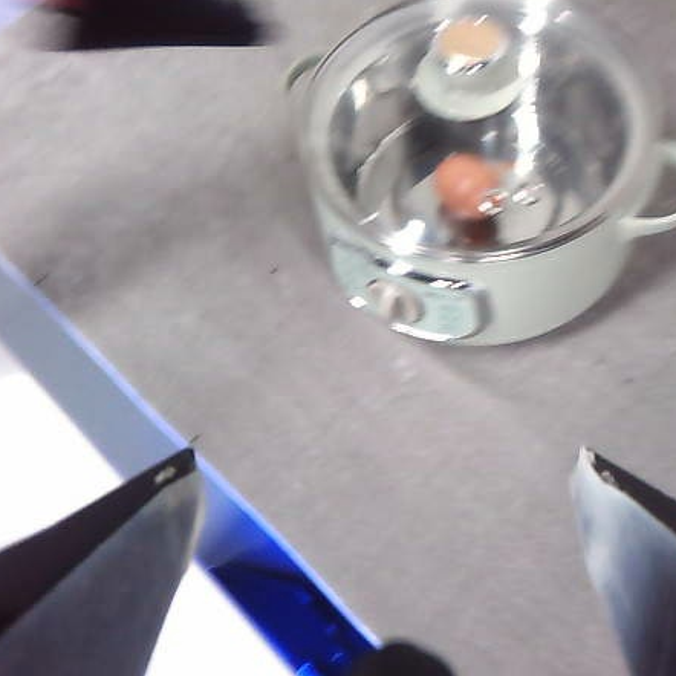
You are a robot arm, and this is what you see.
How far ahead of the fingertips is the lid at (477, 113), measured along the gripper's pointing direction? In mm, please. Approximately 332 mm.
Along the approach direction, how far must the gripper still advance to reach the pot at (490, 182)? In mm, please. Approximately 334 mm.
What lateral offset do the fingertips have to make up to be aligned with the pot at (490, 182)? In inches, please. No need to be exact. 3 in to the right.
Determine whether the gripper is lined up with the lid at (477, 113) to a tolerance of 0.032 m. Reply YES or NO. NO.
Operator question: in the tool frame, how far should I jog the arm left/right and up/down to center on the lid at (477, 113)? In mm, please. 56 mm to the right; 44 mm up.
